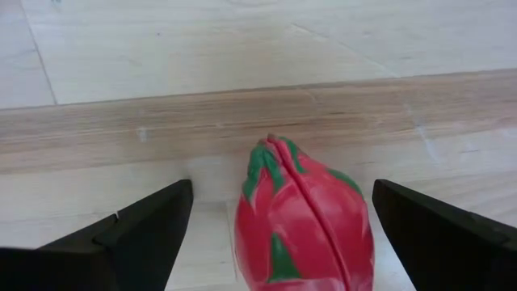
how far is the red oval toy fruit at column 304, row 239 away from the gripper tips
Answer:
3.8 centimetres.
